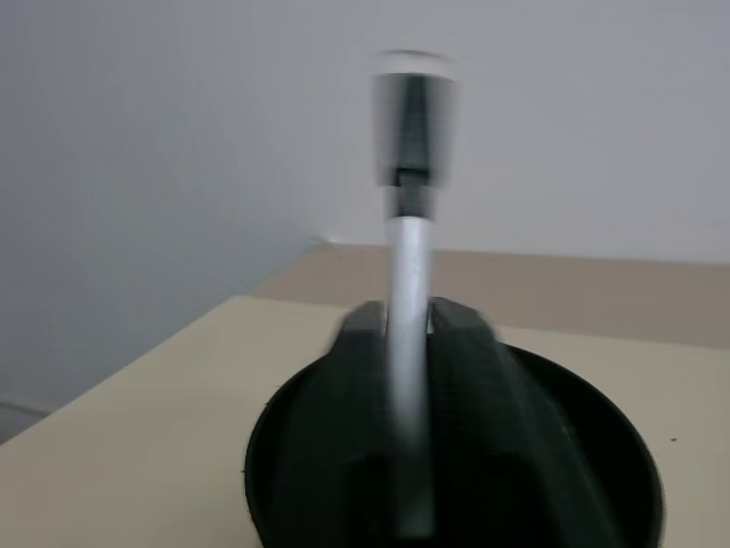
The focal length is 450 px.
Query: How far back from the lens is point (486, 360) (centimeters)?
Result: About 6.7 centimeters.
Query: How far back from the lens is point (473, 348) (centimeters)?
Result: About 6.9 centimeters.
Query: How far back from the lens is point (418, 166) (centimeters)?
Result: About 10.6 centimeters.
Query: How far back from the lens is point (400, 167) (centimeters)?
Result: About 10.5 centimeters.
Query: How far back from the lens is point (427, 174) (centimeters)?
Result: About 10.6 centimeters.
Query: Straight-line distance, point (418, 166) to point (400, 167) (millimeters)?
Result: About 4 millimeters.
